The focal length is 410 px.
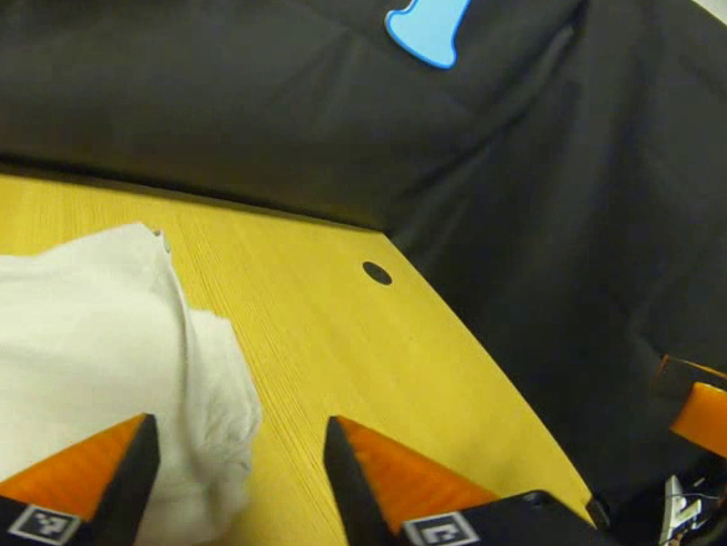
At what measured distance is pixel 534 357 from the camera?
72.1cm

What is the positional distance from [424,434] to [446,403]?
69 millimetres

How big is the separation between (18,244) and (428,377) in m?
0.449

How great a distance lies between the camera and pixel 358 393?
14.49 inches

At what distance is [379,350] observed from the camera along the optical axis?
443 millimetres

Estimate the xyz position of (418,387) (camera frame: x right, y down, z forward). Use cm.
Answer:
(6.5, 14.0, 42.0)

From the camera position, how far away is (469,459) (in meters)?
0.366

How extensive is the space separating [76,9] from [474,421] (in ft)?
1.996

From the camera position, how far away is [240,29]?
0.970ft

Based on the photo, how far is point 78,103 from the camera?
0.262m

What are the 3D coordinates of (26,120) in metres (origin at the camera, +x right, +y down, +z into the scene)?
(-0.298, -0.166, 0.242)

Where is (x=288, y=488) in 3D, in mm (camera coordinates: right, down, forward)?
(-42, 178, 247)

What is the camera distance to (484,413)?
0.447 metres

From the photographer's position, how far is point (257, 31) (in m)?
0.307

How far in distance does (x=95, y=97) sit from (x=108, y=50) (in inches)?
2.16

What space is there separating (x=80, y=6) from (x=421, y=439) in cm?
53.7

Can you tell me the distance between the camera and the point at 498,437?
1.405 ft
